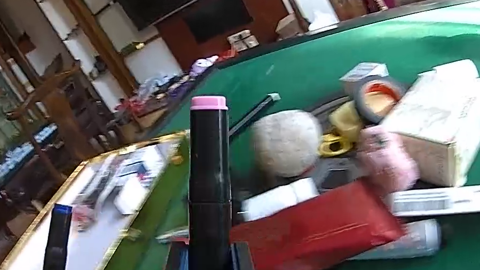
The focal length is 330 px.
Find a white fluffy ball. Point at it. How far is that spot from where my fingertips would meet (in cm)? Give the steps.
Where the fingertips would meet: pixel (209, 262), depth: about 12.9 cm
White fluffy ball: pixel (286, 139), depth: about 27.2 cm
Forward = object depth - fingertip depth = 27.2 - 12.9 = 14.3 cm
Right of the fingertips: about 6.7 cm
Down from the fingertips: about -6.3 cm
Distance = sqrt(forward^2 + right^2 + down^2) = sqrt(14.3^2 + 6.7^2 + (-6.3)^2) = 17.0 cm
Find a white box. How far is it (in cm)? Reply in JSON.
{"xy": [443, 117], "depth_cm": 19.1}
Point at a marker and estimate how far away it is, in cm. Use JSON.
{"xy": [210, 197], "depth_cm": 10.8}
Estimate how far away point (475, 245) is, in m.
0.151
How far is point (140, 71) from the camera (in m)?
2.881
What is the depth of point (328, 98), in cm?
40.0
